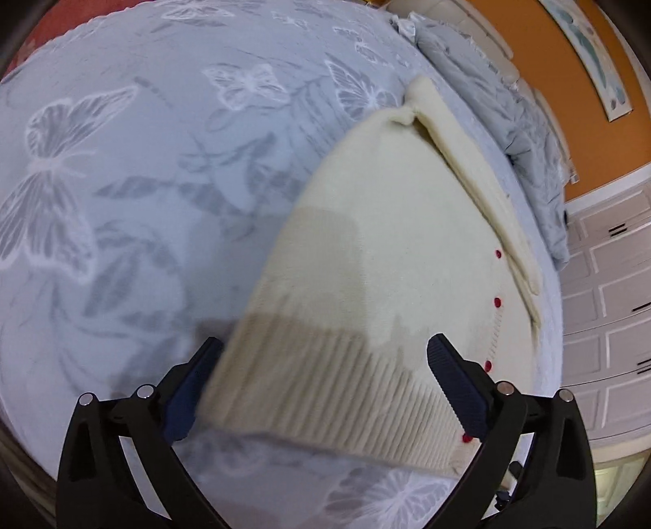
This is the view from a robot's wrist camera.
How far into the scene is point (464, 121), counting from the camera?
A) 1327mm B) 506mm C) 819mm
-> B)
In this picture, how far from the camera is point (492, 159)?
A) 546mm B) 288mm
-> A)
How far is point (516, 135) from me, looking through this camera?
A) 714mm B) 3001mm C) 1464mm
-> A)
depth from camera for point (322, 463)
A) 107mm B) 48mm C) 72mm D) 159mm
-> A)
